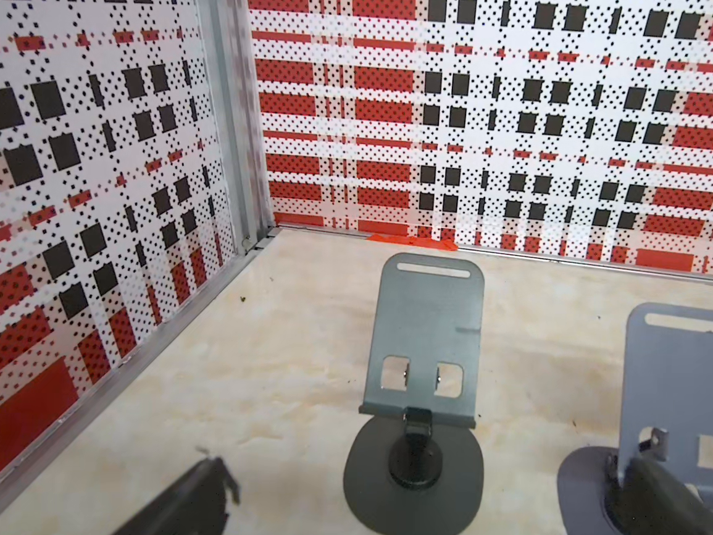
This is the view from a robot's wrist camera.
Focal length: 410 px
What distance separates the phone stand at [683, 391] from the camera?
Approximately 177 millimeters.
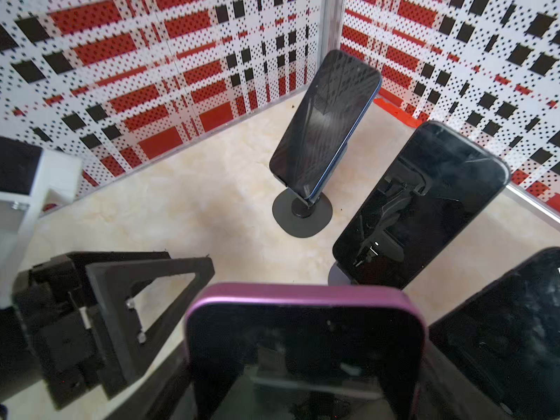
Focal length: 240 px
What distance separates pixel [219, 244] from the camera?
Approximately 324 millimeters.
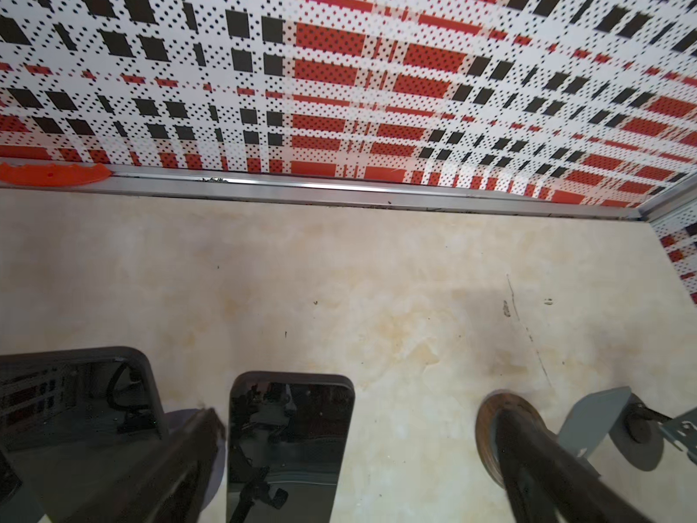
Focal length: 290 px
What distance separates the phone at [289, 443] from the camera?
Approximately 181 millimeters.
